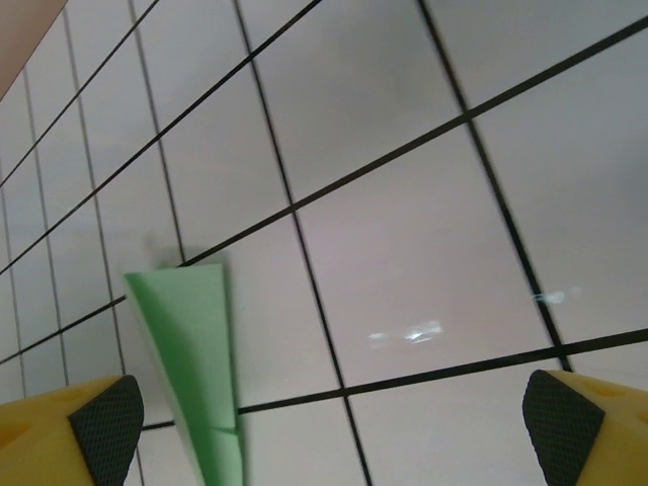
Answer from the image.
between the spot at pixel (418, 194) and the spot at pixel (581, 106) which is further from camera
the spot at pixel (418, 194)
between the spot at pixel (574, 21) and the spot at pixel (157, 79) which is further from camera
the spot at pixel (157, 79)
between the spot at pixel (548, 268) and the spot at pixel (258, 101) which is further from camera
the spot at pixel (258, 101)
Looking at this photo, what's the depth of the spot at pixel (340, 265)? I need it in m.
about 0.203 m
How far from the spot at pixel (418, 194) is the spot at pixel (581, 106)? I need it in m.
about 0.069 m
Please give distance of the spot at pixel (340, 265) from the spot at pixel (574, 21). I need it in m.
about 0.138 m
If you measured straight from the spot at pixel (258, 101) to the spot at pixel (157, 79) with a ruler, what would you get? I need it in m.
about 0.111 m
